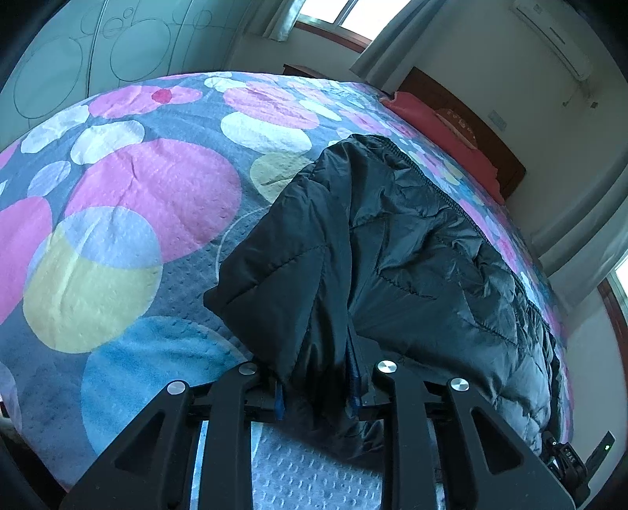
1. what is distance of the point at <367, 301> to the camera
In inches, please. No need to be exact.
6 inches
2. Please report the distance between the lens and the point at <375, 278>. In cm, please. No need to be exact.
17 centimeters
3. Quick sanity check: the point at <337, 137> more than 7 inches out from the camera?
yes
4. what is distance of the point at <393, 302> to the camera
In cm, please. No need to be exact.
16 centimeters
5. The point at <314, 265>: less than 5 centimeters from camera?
no
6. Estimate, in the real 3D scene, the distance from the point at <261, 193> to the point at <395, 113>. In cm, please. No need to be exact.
129 centimeters
